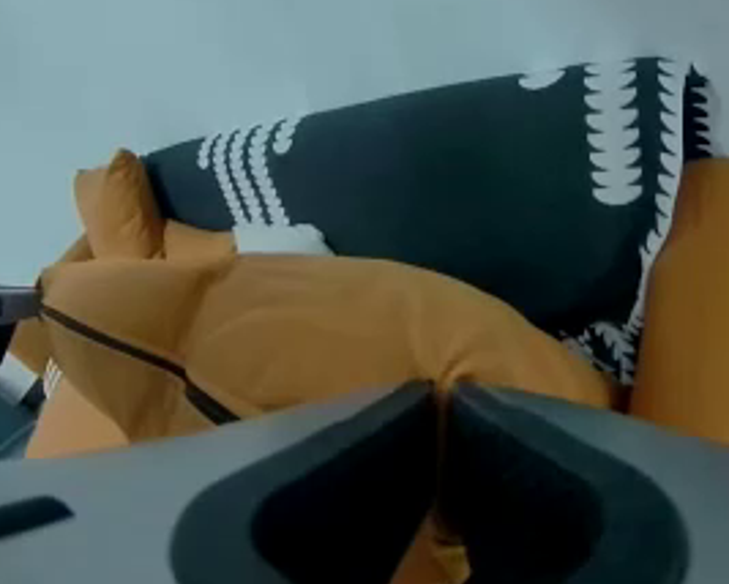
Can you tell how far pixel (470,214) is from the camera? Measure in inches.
Roughly 17.7 inches.

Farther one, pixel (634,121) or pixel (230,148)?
Looks like pixel (230,148).

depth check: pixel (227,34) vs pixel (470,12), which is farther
Pixel (227,34) lies farther out.

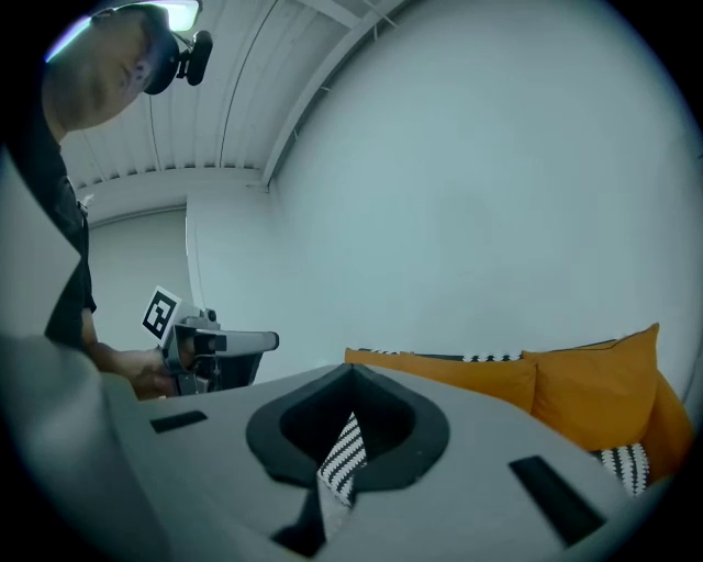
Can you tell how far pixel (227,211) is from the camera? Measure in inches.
Roughly 60.9 inches.

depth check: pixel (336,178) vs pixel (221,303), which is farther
Pixel (221,303) lies farther out.

